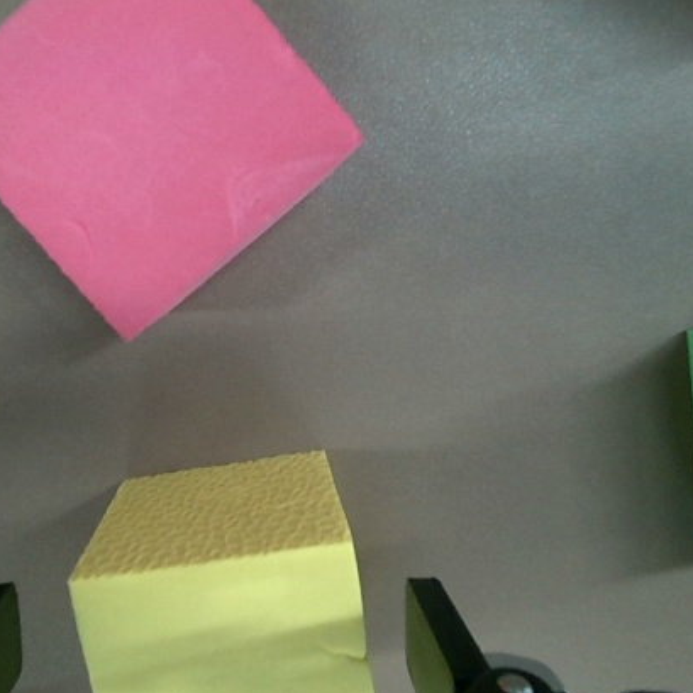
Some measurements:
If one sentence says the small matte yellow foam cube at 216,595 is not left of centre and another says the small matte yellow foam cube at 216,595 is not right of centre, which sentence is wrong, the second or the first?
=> The first.
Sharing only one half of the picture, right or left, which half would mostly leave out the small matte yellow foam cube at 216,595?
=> Right.
